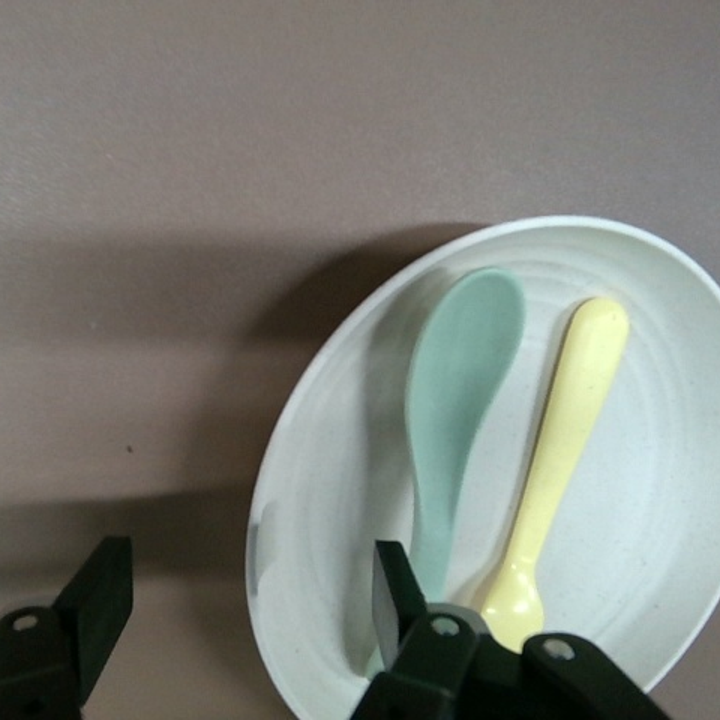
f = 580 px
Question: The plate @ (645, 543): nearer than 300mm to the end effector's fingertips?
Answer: yes

